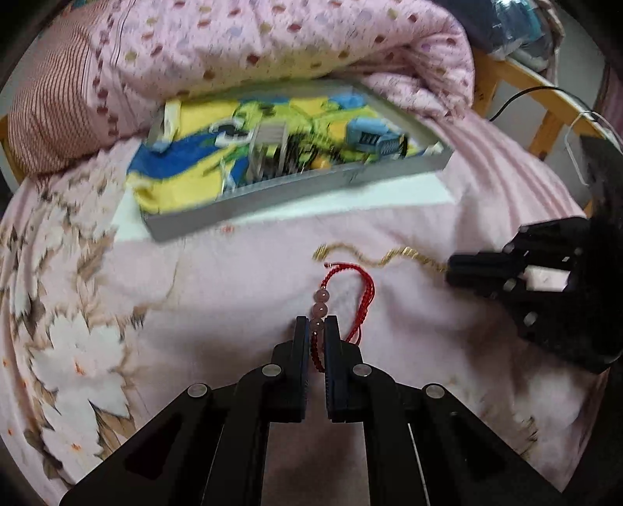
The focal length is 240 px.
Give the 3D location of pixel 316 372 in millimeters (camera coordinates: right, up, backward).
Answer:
(2, -63, -128)

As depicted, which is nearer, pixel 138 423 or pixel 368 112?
pixel 138 423

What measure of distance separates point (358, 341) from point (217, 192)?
0.577 ft

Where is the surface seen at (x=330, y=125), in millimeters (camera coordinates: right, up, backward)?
(25, 191, -294)

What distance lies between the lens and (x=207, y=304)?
0.484ft

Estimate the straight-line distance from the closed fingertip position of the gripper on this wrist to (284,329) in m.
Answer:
0.02

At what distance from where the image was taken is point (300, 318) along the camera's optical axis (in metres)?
0.12

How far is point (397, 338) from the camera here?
0.15 metres

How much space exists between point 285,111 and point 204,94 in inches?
5.07

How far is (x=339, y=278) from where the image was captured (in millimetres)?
169

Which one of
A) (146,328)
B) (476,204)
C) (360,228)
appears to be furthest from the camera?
(476,204)

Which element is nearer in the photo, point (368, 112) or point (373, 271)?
point (373, 271)

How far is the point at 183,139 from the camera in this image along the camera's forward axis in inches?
10.13

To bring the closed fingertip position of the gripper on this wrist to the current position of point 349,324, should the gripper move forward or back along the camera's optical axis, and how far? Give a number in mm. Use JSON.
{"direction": "forward", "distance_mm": 20}

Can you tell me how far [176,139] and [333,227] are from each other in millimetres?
253

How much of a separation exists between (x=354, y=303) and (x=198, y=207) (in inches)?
5.23

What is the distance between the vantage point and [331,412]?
65 mm

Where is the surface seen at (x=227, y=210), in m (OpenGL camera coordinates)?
(-0.067, 0.041, -0.179)

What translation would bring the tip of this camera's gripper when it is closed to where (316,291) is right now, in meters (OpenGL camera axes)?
(0.003, 0.015, -0.031)

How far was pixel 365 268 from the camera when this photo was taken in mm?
175

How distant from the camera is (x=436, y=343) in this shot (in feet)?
0.47

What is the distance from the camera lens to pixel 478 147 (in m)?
0.30

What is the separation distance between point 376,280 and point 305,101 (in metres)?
0.33

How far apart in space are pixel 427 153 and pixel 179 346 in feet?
0.94

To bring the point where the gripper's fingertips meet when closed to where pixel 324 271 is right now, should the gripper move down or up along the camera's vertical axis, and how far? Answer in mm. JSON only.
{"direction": "up", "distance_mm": 28}

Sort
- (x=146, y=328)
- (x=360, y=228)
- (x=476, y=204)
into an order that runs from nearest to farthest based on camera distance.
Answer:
(x=146, y=328), (x=360, y=228), (x=476, y=204)

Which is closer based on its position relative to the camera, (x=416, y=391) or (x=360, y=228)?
(x=416, y=391)
